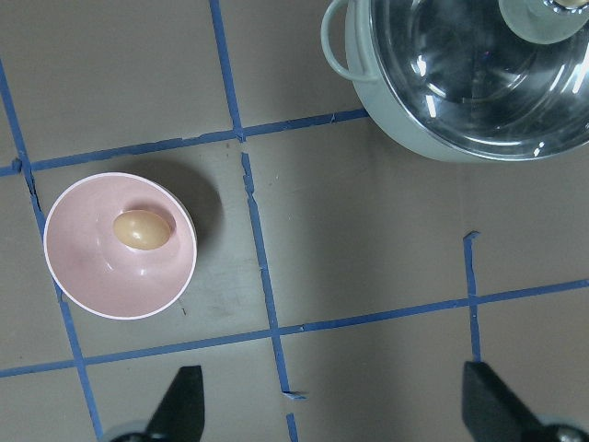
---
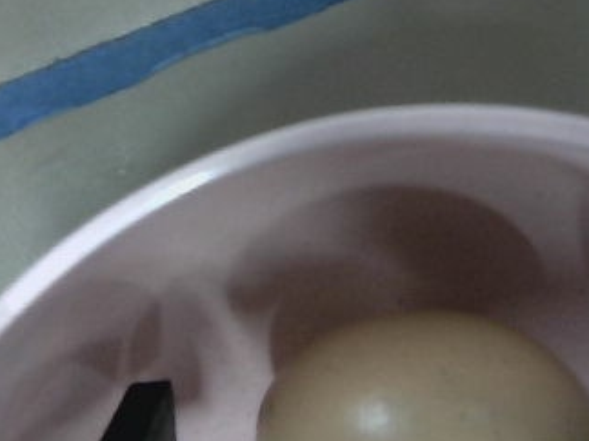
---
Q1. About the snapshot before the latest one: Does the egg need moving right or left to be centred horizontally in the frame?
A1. Right

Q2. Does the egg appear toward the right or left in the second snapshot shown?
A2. Right

